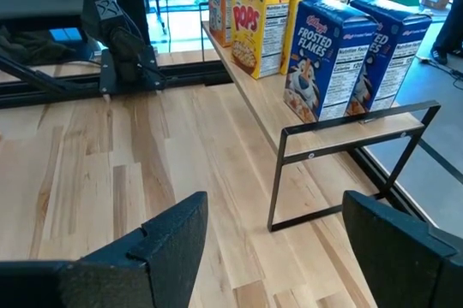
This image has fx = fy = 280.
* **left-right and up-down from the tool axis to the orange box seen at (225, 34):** left: 58 millimeters and up: 81 millimeters
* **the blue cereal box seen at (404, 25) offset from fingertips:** right: 131 millimeters, up: 79 millimeters and forward: 190 millimeters
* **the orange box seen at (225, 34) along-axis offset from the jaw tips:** 404 millimeters
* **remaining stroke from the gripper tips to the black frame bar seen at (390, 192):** 296 millimeters
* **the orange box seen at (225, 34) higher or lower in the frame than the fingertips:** higher
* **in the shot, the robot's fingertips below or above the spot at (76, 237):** above
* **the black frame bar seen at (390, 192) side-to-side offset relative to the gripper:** right: 207 millimeters
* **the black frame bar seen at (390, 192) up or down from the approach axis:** down
